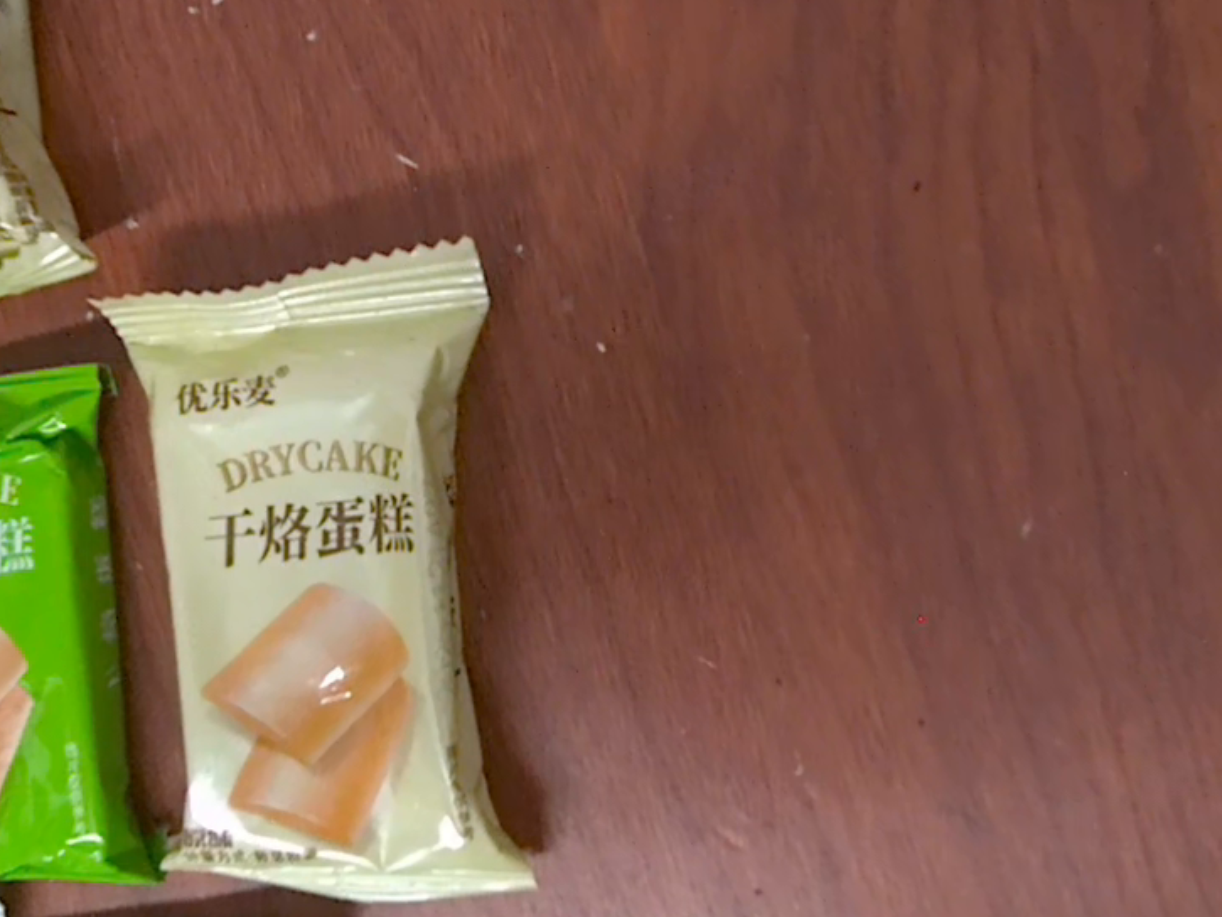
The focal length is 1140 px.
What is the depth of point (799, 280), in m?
0.155
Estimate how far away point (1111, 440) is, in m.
0.149
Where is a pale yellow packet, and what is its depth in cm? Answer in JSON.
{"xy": [295, 376], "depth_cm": 15.2}
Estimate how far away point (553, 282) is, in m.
0.161
